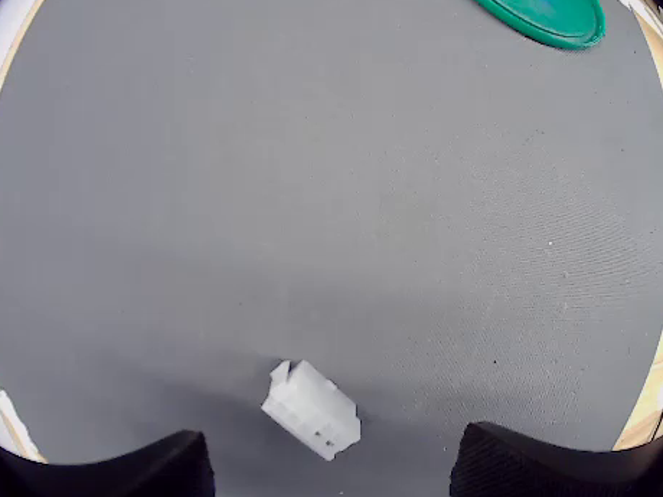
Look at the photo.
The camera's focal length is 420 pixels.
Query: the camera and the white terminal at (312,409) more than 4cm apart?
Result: Yes.
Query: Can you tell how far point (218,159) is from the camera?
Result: It's 11.7cm away.
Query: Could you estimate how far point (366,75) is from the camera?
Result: That's 11.3cm.
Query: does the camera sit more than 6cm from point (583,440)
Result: Yes.
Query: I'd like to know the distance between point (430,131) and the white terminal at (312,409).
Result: That's roughly 8.3cm.
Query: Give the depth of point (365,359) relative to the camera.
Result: It's about 11.6cm away.
